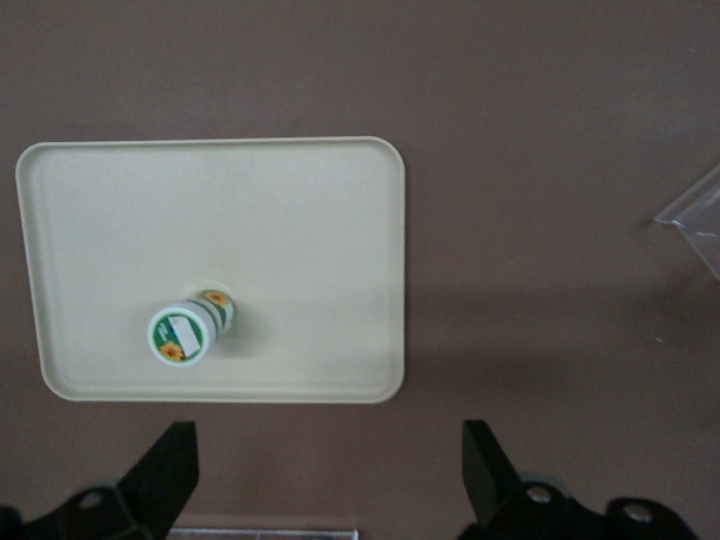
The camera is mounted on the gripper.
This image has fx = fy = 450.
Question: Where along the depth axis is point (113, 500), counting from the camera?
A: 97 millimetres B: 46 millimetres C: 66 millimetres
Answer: A

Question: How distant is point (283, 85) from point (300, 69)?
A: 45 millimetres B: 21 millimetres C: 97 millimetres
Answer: B

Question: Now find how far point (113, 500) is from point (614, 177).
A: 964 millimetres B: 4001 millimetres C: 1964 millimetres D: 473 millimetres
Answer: D

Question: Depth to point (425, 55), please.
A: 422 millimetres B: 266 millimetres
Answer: A

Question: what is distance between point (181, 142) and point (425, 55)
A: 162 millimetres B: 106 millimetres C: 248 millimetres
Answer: C

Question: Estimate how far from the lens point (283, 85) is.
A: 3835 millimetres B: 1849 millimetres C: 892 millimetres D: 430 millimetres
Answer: D

